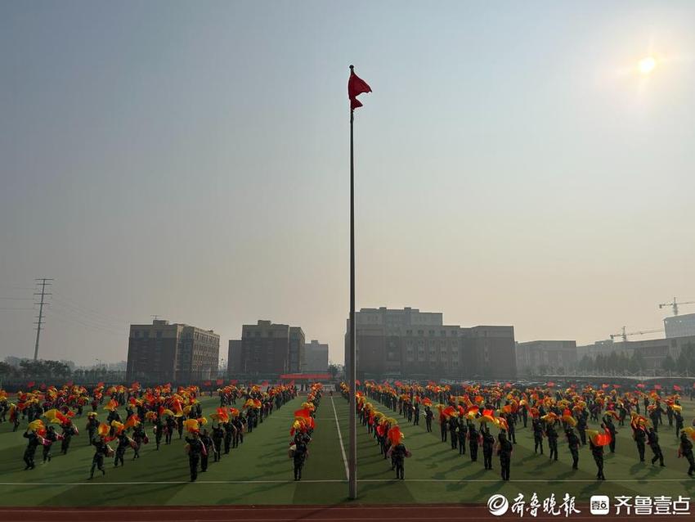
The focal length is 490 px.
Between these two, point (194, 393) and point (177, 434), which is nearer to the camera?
point (177, 434)

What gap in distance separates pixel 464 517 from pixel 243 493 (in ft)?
23.4

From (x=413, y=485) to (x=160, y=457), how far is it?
40.1 ft

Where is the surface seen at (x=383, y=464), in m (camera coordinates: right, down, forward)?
(1.59, 8.87, 21.30)

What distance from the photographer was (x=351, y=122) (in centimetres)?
1798

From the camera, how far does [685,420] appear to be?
39.8 metres

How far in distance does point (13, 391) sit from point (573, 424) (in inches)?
2989

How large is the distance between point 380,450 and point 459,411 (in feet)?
14.8

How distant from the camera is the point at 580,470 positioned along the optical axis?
20.2 meters

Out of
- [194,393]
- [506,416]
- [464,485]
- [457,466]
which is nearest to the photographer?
[464,485]

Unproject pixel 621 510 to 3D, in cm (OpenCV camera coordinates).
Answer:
(817, 744, 1454)

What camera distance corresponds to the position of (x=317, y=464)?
69.1 feet

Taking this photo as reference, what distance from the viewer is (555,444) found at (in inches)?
886

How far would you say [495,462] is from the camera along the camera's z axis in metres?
21.7

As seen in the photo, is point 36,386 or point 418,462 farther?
point 36,386

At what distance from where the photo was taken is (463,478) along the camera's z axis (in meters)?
18.6

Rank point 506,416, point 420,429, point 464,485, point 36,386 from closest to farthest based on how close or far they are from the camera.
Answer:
point 464,485, point 506,416, point 420,429, point 36,386

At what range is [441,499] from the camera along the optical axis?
611 inches

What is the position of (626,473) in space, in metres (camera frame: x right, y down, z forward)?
(11.30, 8.59, 19.75)

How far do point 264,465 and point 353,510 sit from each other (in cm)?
813

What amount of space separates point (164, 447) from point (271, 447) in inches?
215

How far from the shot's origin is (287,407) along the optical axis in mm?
53094
